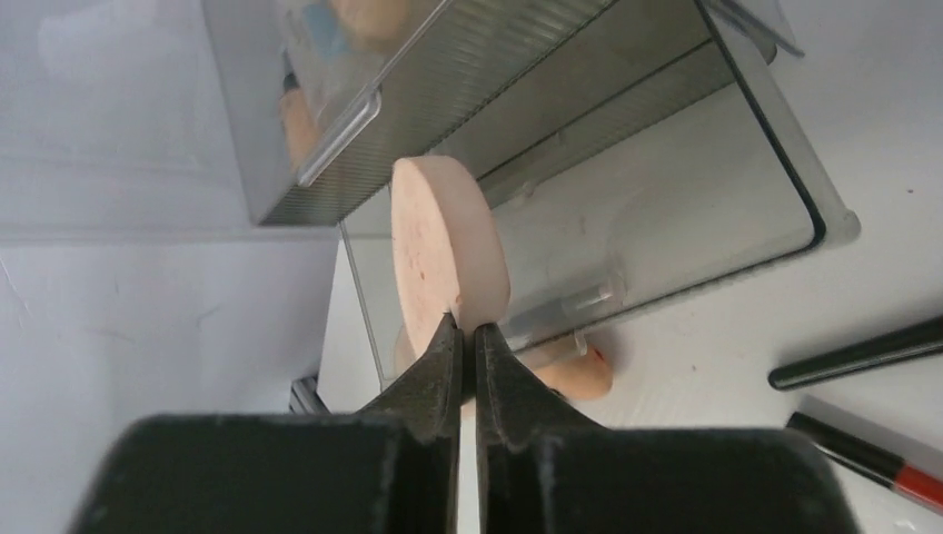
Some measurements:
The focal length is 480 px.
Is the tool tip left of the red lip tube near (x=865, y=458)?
Yes

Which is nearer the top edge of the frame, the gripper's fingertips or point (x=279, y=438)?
The gripper's fingertips are nearer the top of the frame than point (x=279, y=438).

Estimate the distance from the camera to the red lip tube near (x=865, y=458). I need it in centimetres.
Depth: 18.4 centimeters.

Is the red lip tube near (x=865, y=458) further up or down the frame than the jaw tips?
The red lip tube near (x=865, y=458) is further down in the frame.

